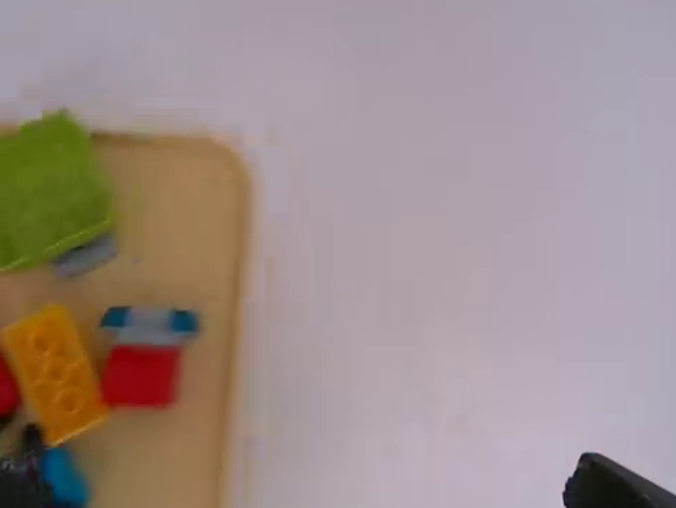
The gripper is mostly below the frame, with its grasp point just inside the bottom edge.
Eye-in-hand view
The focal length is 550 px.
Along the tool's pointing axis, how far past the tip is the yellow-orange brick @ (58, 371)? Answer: Around 15.6 cm to go.
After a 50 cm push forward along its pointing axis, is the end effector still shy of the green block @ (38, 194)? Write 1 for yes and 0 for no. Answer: 0
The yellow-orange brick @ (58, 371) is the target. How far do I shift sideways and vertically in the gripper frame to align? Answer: Go 12.2 cm left and 8.6 cm down.
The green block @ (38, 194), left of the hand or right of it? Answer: I'd say left.
